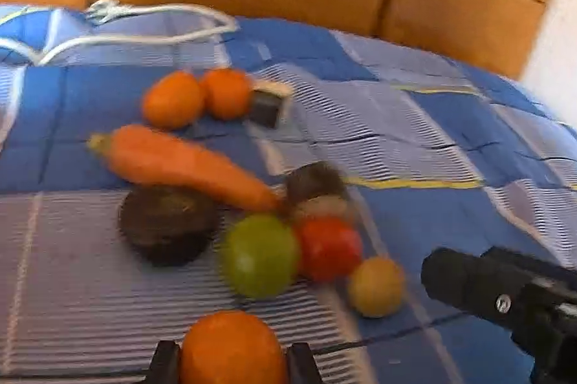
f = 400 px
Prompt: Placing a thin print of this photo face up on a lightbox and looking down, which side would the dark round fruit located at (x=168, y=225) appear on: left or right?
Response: left

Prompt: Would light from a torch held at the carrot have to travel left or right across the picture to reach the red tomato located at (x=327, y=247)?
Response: right

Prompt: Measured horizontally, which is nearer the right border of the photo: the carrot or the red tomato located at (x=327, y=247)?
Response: the red tomato

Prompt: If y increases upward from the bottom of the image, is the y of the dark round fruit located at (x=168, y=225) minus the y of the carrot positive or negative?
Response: negative

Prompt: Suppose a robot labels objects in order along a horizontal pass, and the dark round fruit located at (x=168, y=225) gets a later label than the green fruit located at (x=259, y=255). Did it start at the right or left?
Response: right

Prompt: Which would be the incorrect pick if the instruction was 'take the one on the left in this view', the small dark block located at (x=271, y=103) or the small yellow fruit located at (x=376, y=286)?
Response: the small yellow fruit

